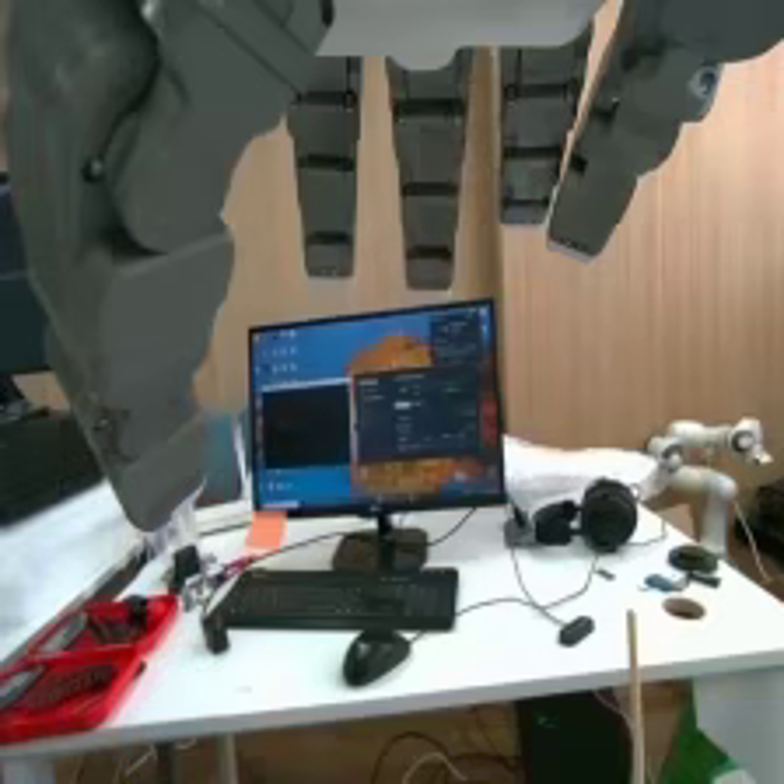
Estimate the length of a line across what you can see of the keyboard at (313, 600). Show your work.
Real size ≈ 42.5 cm
Endpoints: (225, 600), (453, 600)
Size in pixels = 453 - 225 = 228 px
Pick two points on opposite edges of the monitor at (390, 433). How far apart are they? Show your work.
Real size ≈ 53.0 cm
Endpoints: (254, 441), (499, 427)
Size in pixels = sqrt((499 - 254)^2 + (441 - 427)^2) = 245 px
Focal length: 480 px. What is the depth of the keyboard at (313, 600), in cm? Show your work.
Distance from the camera = focal length * real size / size in pixels = 480 * 42.5 / 228 = 89.5 cm
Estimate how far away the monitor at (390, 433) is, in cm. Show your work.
Distance from the camera = focal length * real size / size in pixels = 480 * 53.0 / 245 = 103.8 cm
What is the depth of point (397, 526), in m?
1.14
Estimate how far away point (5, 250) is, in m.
1.00
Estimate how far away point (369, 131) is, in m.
2.56
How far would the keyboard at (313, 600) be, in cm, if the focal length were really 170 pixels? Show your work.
Distance from the camera = focal length * real size / size in pixels = 170 * 42.5 / 228 = 31.7 cm
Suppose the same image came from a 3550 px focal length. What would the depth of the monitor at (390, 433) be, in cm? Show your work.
Distance from the camera = focal length * real size / size in pixels = 3550 * 53.0 / 245 = 768.0 cm
